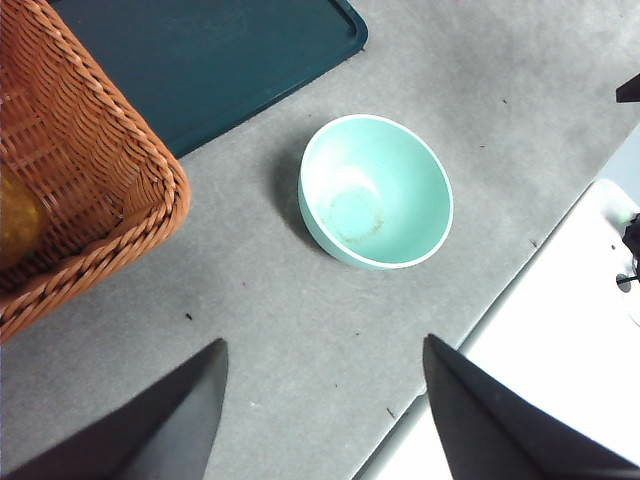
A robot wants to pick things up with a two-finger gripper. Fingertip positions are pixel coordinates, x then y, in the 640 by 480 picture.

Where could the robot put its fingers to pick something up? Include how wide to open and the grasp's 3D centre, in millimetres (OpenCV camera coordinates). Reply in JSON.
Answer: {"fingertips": [[310, 126], [340, 168]], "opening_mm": 42, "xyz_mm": [-2, -74, 359]}

